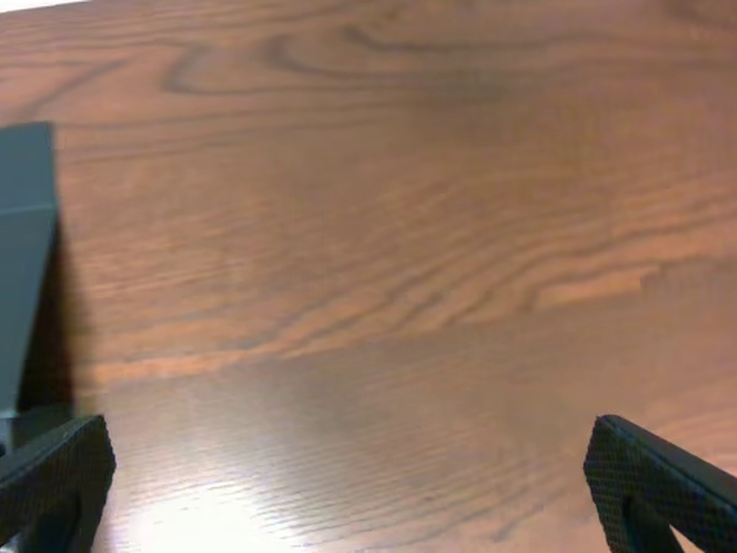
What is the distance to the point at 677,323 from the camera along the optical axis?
0.449 metres

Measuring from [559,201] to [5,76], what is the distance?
1.665 feet

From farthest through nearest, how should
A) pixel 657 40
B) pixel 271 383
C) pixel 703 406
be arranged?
pixel 657 40
pixel 703 406
pixel 271 383

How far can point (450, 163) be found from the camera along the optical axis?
0.449 metres

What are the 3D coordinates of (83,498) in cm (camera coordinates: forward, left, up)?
(8.4, 5.0, -3.9)

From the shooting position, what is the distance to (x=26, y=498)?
7.0cm

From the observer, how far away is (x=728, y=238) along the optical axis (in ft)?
1.518

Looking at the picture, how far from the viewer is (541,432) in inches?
16.77

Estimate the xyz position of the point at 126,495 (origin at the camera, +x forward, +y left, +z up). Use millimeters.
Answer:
(391, 195, -176)

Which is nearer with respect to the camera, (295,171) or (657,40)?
(295,171)

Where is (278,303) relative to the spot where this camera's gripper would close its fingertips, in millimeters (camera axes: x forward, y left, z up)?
(326, 72, 12)

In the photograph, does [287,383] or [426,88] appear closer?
[287,383]

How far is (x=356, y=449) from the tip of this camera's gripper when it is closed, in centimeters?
33.4

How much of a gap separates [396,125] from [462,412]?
257 mm

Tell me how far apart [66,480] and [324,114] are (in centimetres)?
40.7

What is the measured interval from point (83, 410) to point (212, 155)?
0.239 meters

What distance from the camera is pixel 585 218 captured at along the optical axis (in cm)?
45.4

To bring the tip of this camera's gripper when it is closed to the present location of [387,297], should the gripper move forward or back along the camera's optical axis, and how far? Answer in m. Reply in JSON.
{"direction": "forward", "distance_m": 0.334}

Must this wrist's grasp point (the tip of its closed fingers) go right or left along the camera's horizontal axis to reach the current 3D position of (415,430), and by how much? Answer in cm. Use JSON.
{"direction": "right", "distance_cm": 4.3}

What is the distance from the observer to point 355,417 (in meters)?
0.414

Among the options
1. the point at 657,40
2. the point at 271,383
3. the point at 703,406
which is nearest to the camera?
the point at 271,383

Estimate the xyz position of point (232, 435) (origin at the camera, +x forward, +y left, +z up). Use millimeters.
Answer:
(404, 112, -130)

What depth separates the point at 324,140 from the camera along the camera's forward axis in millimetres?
442

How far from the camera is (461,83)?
46.0 centimetres

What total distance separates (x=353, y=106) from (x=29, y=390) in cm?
36.6

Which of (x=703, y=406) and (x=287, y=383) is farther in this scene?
(x=703, y=406)

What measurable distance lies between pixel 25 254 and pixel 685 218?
0.569 meters
